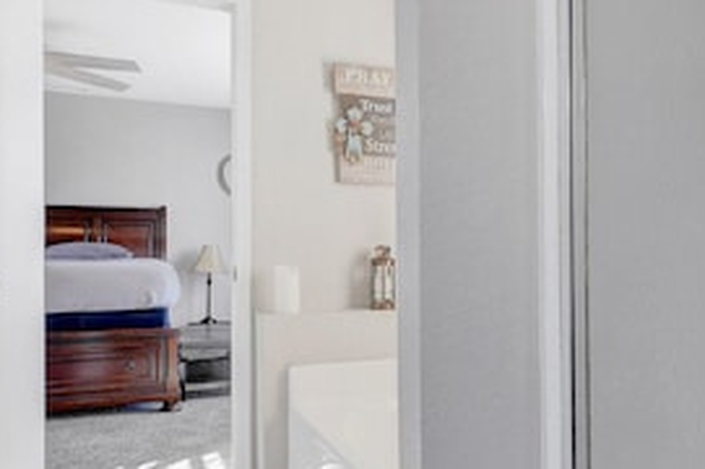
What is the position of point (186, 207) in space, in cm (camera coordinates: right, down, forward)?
(-162, -27, 761)

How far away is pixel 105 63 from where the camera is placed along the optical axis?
590 centimetres

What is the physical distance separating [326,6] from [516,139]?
2147 millimetres

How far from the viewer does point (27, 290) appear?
8.60 feet

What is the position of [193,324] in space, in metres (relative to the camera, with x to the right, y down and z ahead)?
(-1.52, 0.94, 7.46)

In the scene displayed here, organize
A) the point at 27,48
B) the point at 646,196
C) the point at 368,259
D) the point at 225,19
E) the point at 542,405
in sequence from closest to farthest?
the point at 646,196 < the point at 542,405 < the point at 27,48 < the point at 368,259 < the point at 225,19

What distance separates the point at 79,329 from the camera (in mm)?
4591

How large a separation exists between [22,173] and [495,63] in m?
1.91

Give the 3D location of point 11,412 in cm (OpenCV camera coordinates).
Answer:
(-106, 58, 246)

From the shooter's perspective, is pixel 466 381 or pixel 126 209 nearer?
pixel 466 381

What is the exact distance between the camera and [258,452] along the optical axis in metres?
2.94

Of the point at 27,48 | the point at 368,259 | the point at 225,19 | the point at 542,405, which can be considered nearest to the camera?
the point at 542,405

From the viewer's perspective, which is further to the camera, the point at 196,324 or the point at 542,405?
the point at 196,324

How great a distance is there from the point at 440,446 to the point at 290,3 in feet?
7.93

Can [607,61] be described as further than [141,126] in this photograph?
No

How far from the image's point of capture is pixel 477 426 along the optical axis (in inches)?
46.6

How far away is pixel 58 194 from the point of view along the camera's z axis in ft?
23.3

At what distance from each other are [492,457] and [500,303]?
278mm

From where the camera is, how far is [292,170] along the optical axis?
10.1 feet

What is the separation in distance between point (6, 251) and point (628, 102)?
202 cm

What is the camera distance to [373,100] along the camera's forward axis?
10.4 ft

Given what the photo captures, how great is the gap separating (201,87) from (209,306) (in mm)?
2338

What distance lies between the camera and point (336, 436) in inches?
87.0
